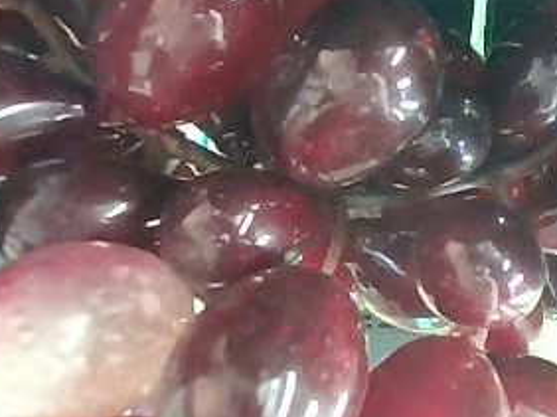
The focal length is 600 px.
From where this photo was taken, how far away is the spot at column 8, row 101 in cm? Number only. 8.7
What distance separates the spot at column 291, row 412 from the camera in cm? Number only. 6.4
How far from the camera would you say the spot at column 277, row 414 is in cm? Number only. 6.3
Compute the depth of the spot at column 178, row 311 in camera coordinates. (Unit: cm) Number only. 8.0
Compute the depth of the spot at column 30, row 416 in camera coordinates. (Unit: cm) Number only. 7.8
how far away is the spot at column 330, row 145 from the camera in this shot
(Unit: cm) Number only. 7.2
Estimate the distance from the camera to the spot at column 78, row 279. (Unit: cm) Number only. 7.9
